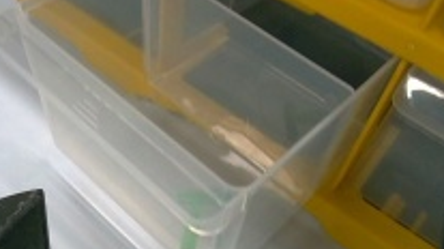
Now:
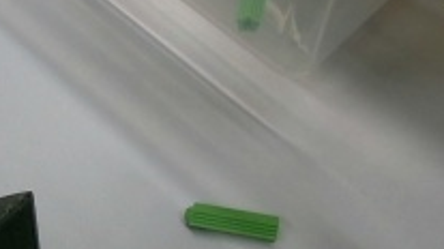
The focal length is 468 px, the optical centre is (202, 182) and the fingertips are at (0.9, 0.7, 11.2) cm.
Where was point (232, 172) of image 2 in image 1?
out of view
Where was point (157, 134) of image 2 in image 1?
out of view
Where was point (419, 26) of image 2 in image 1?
[301, 240]
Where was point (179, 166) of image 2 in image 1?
out of view
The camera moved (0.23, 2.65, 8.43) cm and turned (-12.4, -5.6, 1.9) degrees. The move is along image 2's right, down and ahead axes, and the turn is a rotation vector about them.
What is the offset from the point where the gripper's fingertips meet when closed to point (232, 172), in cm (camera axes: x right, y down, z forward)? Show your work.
Same point in image 1: out of view, so can't triangulate
Estimated depth ≈ 13.5 cm
Right of the camera = (x - centre x) × depth / focal length = (232 - 202) × 13.5 / 468 = 0.9 cm
Down from the camera = (y - centre y) × depth / focal length = (172 - 182) × 13.5 / 468 = -0.3 cm
Offset = (right, down, depth) - fingertips = (0.9, -0.3, 13.5) - (0.9, 0.7, 11.2) = (0.0, -1.0, 2.3) cm
Between the fingers? no
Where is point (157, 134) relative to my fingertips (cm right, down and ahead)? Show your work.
Same point in image 1: out of view, so can't triangulate
Estimated depth ≈ 14.0 cm
Right of the camera = (x - centre x) × depth / focal length = (157 - 202) × 14.0 / 468 = -1.3 cm
Down from the camera = (y - centre y) × depth / focal length = (134 - 182) × 14.0 / 468 = -1.4 cm
Offset = (right, down, depth) - fingertips = (-1.3, -1.4, 14.0) - (0.9, 0.7, 11.2) = (-2.2, -2.1, 2.8) cm
Between the fingers? no
